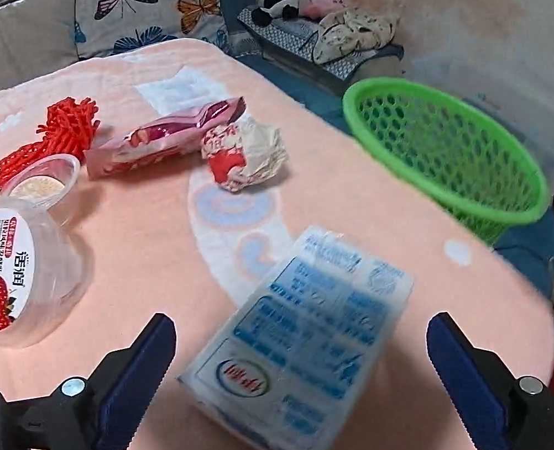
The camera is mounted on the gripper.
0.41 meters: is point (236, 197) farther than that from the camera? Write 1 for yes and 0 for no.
0
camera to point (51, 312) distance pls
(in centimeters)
roughly 16.4 centimeters
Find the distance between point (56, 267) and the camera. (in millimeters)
roughly 166 millimeters
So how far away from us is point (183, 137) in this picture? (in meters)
roughly 0.228 meters
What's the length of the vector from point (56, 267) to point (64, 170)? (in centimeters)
roughly 9.3 centimeters
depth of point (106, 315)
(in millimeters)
roughly 177 millimeters
